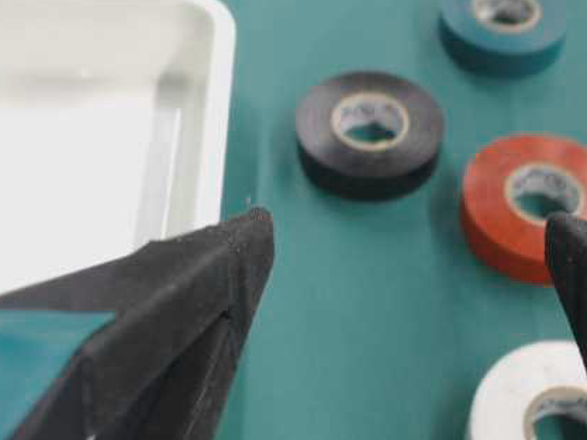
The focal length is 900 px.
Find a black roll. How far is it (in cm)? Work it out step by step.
Location: (384, 163)
Edge pixels: (297, 135), (441, 135)
Span in the image = 441 - 297 = 144 px
Real span: about 6.7 cm
Depth = focal length * real span / span in the image = 900 * 6.7 / 144 = 41.9 cm
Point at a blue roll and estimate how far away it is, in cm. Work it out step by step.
Location: (500, 18)
Edge pixels: (439, 20), (564, 28)
Span in the image = sqrt((564 - 439)^2 + (28 - 20)^2) = 125 px
Real span: about 6.8 cm
Depth = focal length * real span / span in the image = 900 * 6.8 / 125 = 49.0 cm
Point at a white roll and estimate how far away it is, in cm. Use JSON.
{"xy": [538, 381], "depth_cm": 34.1}
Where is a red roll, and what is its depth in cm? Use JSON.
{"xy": [522, 177], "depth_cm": 41.4}
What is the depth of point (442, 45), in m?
0.495
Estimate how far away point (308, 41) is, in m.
0.488
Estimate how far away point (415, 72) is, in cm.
47.9
